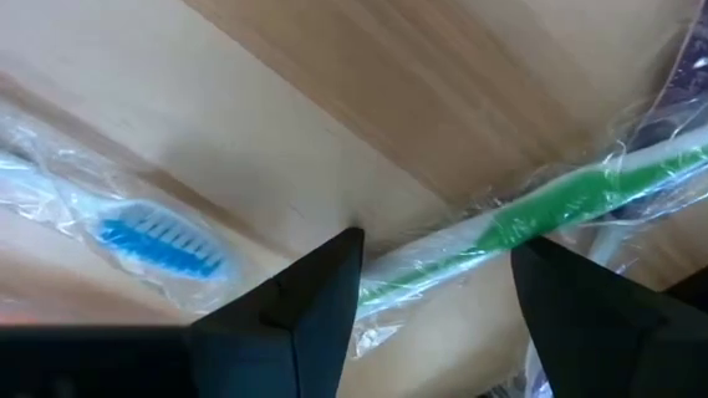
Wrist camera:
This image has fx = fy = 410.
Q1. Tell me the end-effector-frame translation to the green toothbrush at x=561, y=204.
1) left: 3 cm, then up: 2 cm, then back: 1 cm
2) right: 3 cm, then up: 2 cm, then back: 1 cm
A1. 2

